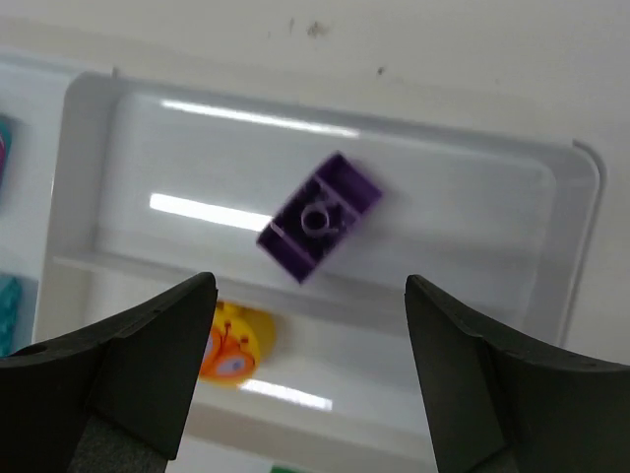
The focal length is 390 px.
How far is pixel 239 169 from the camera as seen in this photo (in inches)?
8.70

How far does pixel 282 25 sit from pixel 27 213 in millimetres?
197

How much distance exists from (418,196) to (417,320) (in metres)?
0.10

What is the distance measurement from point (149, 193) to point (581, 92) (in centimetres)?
24.5

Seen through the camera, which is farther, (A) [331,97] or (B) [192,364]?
(A) [331,97]

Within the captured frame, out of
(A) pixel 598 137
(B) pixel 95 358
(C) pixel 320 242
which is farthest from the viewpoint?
(A) pixel 598 137

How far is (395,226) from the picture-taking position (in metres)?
0.21

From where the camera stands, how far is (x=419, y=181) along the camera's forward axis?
0.686 ft

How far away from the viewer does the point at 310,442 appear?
226mm

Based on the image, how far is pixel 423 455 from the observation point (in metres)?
0.22

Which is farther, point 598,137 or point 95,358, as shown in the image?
point 598,137

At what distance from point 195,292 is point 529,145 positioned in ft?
0.52

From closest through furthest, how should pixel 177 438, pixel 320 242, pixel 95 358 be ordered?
pixel 95 358 < pixel 177 438 < pixel 320 242

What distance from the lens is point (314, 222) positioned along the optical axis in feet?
0.58

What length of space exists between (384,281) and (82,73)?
0.620 feet

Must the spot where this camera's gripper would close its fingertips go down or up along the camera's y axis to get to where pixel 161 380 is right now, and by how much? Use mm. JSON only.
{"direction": "down", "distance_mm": 20}

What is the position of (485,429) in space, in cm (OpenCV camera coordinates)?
(3.2, 3.8, 7.5)

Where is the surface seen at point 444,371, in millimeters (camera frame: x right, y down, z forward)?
(32, 36, 101)

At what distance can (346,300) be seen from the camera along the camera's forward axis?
0.22m

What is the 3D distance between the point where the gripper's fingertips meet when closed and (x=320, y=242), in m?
0.03

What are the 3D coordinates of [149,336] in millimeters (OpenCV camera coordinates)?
(-43, 25, 95)

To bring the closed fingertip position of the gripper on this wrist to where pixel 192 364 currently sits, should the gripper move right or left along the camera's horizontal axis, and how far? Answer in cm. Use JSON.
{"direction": "left", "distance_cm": 3.7}

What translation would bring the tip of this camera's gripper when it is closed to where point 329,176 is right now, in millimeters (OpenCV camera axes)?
(8, -46, 36)

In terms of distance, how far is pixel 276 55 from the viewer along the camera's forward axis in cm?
21.8

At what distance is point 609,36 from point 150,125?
0.832 ft

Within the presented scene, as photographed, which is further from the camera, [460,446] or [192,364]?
[192,364]

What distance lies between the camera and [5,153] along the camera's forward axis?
241 mm
